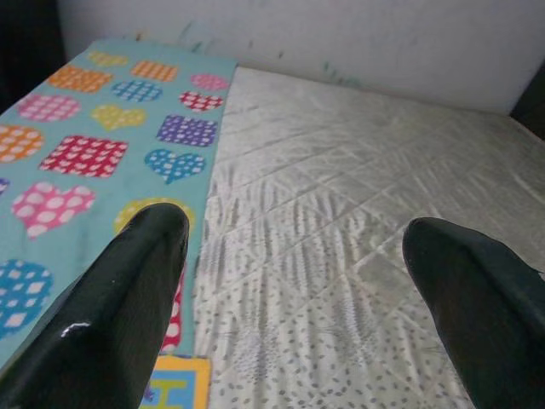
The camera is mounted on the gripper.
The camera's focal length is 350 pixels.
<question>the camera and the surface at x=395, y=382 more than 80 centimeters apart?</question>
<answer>no</answer>
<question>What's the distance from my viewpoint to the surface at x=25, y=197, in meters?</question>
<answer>0.582 meters</answer>
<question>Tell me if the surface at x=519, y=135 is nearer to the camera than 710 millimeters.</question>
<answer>no</answer>
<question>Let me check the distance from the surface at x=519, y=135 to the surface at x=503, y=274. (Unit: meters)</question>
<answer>1.592 meters</answer>
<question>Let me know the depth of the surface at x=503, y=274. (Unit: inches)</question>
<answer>2.7 inches</answer>
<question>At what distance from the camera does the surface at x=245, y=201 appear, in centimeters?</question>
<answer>68.9 centimeters</answer>
